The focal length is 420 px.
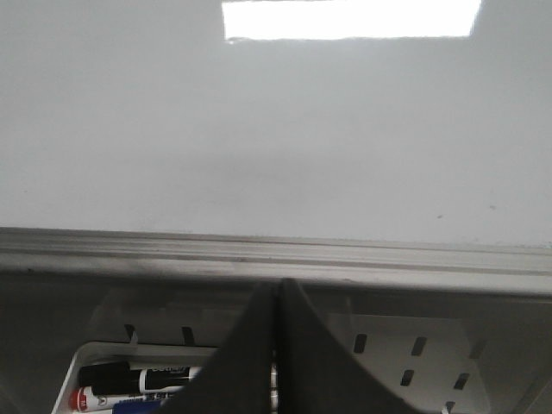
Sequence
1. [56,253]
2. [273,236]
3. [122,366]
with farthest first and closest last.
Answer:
[122,366] → [56,253] → [273,236]

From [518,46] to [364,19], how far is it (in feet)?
0.25

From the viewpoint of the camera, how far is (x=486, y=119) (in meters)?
0.20

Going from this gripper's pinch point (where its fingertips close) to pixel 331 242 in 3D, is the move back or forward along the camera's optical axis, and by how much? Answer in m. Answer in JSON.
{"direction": "forward", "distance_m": 0.083}

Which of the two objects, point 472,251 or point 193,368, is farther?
point 193,368

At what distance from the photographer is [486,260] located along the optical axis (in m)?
0.21

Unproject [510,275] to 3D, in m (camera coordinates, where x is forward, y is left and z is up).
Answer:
(0.208, -0.112, -0.038)

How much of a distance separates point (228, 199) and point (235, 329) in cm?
11.7

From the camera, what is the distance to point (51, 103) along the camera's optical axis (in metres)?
0.20

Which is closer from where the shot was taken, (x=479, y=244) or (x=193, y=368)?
(x=479, y=244)

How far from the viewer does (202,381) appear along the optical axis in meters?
0.07

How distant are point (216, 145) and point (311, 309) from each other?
123 mm

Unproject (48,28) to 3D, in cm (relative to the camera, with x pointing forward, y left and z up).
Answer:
(20.3, 11.0, 8.1)

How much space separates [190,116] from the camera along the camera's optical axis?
0.661 feet

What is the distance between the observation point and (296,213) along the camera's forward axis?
0.656ft

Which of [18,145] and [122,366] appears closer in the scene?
[18,145]

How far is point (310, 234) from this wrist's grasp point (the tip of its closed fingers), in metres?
0.08

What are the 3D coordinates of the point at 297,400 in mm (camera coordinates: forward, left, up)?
(64, -3, -31)

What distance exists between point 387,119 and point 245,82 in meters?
0.07

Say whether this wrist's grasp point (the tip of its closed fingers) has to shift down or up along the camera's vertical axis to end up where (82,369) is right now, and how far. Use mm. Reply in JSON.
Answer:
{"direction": "down", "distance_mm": 85}

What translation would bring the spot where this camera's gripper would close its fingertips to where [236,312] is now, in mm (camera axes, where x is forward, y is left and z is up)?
(152, 28, -41)

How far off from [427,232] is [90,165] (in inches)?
6.41

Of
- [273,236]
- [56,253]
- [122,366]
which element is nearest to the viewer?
[273,236]

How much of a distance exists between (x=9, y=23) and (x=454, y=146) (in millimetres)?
220

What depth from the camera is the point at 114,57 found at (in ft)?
0.66

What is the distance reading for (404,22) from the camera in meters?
0.20

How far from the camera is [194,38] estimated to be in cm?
20.1
